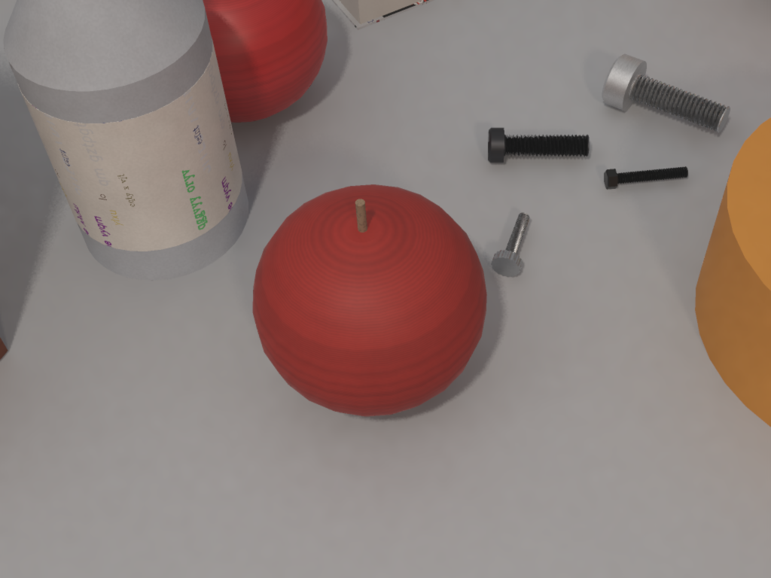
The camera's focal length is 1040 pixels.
### Depth order question: does the surface at x=7, y=101 come after the bolt seen at x=509, y=256 going away from the camera?
A) No
B) Yes
B) Yes

### What depth would a depth sensor at the camera report for the surface at x=186, y=577?
A) 15.8 cm
B) 27.9 cm
B) 27.9 cm

### How distant is the surface at x=703, y=168 from the bolt seen at x=509, y=256?
A) 8.5 cm
B) 4.3 cm
C) 6.0 cm
A) 8.5 cm

### Camera distance of the surface at x=703, y=168?
A) 36.3 cm
B) 18.6 cm
C) 4.8 cm
D) 9.5 cm
A) 36.3 cm

